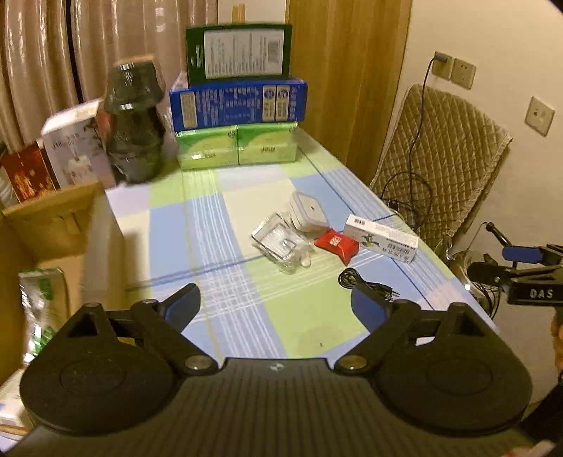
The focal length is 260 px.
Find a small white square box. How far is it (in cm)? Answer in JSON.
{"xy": [307, 213], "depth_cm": 39.9}
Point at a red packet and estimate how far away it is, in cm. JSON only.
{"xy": [336, 244], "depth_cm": 39.4}
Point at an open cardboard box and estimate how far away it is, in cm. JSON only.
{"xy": [53, 218], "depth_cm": 30.2}
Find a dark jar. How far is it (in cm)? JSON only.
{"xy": [135, 123], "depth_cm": 43.3}
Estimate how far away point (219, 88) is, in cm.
45.1
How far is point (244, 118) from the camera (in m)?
0.51
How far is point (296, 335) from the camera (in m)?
0.30
